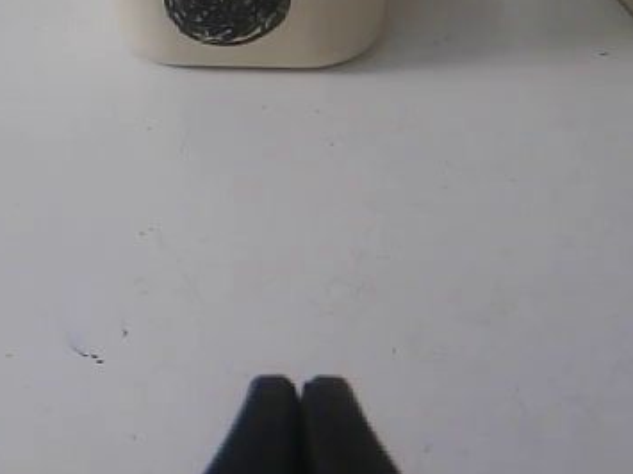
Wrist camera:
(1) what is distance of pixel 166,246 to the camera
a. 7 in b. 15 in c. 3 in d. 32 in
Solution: b.
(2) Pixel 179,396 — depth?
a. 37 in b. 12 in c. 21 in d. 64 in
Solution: b.
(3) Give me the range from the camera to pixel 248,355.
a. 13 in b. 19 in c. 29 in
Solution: a.
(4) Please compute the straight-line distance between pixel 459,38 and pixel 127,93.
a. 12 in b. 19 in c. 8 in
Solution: c.
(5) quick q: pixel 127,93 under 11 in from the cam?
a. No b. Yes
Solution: a.
